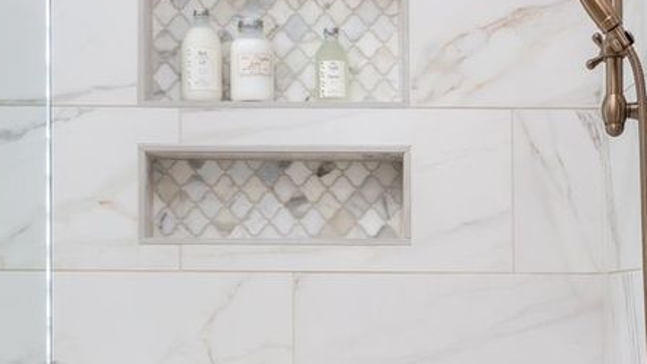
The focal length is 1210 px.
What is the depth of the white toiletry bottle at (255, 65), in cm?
252.7
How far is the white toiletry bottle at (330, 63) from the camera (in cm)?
254.3
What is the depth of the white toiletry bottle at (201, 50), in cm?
253.3
